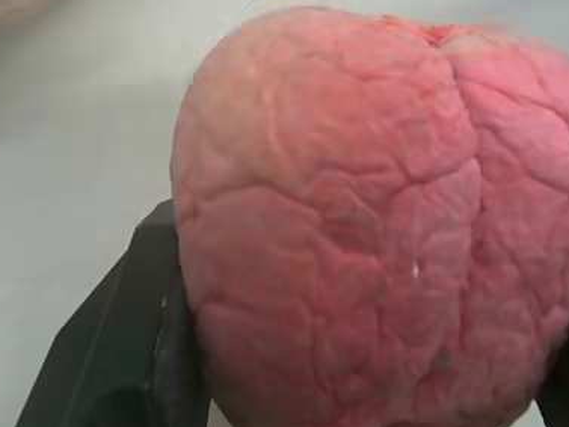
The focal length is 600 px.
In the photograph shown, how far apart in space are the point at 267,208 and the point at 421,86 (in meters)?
0.020

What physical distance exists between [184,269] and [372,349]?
2.2 centimetres

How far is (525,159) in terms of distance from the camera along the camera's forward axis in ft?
0.196

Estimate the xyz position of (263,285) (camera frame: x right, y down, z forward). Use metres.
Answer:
(-0.002, 0.007, 0.061)

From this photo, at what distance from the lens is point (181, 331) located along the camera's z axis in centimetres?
6.5

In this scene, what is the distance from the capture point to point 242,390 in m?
0.065

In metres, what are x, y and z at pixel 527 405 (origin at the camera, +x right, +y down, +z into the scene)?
(0.027, 0.021, 0.067)

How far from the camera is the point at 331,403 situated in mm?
62

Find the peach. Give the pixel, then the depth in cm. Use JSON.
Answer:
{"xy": [396, 233], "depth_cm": 5.8}

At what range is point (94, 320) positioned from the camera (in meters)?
0.064

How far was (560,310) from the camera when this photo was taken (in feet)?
0.207

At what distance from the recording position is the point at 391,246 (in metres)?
0.059

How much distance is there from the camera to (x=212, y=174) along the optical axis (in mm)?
63

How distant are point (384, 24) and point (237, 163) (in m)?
0.024
